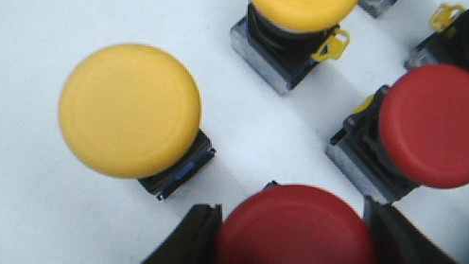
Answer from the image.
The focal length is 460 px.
To fit around the yellow button at (x=130, y=100), the fingers should spread 38 mm.
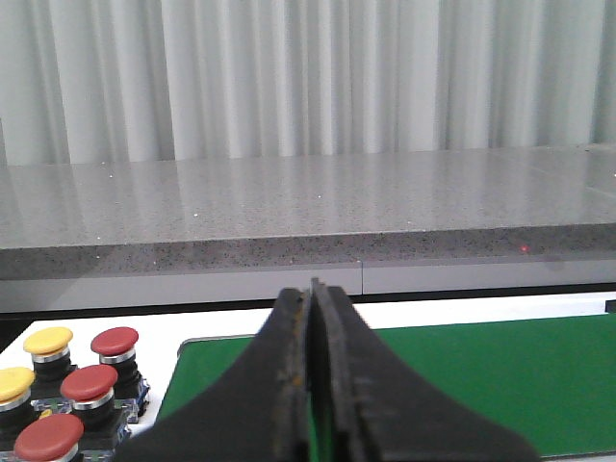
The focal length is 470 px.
To fit around the red cap at (x=116, y=341), the fingers should spread 36 mm.
